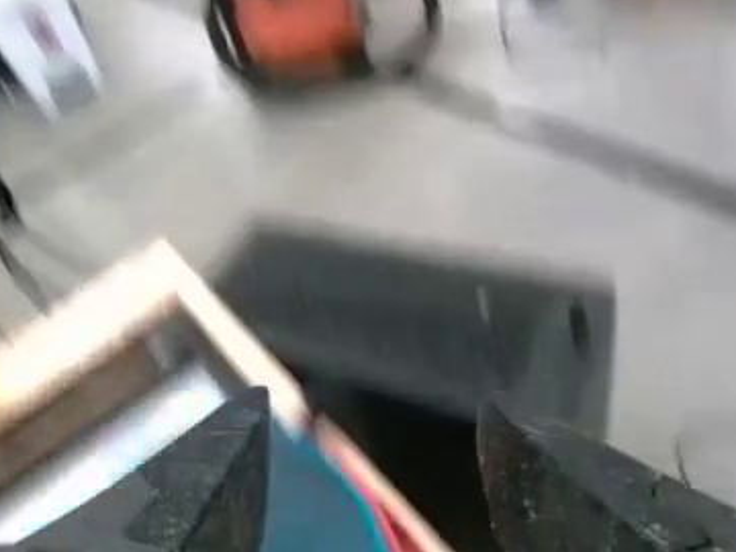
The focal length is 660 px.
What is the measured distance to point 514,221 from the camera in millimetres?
1857

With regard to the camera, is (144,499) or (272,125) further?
(272,125)

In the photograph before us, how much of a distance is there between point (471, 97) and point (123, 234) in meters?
1.288

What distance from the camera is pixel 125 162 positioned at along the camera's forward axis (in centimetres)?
258.4

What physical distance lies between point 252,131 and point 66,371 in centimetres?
207.0

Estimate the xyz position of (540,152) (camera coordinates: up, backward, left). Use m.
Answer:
(0.370, -2.057, -0.513)

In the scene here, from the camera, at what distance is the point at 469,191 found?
1.995 meters

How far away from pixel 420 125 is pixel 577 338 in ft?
5.177

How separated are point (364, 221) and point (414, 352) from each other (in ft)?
3.778

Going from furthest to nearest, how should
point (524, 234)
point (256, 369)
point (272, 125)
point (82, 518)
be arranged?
1. point (272, 125)
2. point (524, 234)
3. point (256, 369)
4. point (82, 518)

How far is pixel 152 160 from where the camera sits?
8.380 feet

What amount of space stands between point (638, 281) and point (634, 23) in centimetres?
128.8

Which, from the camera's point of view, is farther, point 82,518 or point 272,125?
point 272,125

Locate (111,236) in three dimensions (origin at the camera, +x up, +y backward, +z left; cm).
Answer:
(13.7, -222.5, 88.4)

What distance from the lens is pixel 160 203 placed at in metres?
2.316

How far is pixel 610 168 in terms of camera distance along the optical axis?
1930 mm

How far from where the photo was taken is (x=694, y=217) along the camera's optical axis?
5.666 feet

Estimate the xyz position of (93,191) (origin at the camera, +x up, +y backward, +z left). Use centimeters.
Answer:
(32.4, -247.4, 105.4)

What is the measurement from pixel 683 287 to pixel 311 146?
4.308ft

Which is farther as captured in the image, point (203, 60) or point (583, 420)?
point (203, 60)

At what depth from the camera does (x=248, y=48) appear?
246.7 cm

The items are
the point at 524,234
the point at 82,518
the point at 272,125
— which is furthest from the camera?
the point at 272,125

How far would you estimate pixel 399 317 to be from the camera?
0.919m
